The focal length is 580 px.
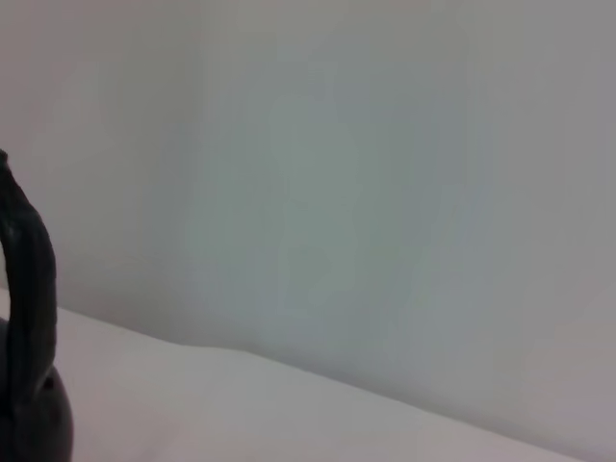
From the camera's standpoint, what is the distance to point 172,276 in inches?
18.02

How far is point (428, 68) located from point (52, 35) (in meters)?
0.285

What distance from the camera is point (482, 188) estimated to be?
15.43 inches

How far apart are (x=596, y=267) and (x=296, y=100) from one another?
0.755ft

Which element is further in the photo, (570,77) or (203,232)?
(203,232)

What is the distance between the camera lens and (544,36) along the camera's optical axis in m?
0.365

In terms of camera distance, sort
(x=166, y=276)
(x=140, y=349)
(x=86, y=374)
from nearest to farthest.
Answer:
1. (x=86, y=374)
2. (x=140, y=349)
3. (x=166, y=276)

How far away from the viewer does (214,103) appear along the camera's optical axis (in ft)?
1.393

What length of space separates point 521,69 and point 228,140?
0.670 feet

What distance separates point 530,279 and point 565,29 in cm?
16.1

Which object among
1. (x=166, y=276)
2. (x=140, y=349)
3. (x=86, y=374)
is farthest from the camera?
(x=166, y=276)

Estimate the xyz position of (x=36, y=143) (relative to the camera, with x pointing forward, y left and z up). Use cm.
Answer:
(46.7, 22.1, 7.0)

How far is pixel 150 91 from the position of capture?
0.435 meters

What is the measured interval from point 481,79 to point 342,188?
116 mm

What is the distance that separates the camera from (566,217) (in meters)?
0.385

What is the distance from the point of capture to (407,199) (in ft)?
1.327

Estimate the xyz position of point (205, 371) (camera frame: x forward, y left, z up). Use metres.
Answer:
(0.401, 0.075, -0.095)

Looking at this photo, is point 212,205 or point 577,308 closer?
point 577,308

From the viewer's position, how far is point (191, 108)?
429 millimetres

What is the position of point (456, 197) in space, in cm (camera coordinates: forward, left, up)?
(39.7, -9.7, 2.4)

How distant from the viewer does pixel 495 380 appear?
41.7 centimetres

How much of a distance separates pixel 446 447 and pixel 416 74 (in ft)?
0.793
